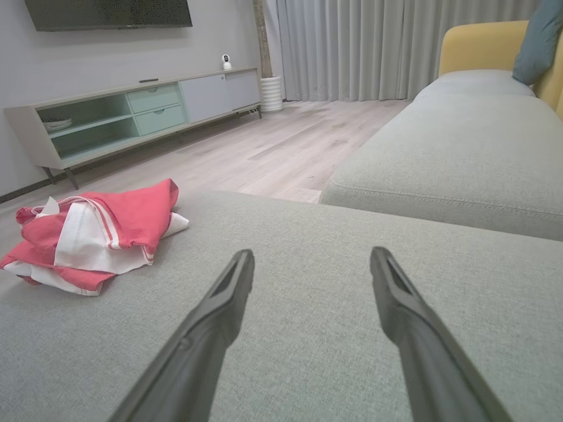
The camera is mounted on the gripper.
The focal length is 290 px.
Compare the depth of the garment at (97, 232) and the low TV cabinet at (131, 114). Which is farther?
the low TV cabinet
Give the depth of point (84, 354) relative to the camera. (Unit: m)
0.261 metres
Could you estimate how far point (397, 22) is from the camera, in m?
3.152 metres
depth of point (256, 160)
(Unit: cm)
197.3 centimetres
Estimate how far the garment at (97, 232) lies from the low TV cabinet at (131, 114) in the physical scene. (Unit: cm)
205.1 centimetres
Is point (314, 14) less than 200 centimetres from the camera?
no
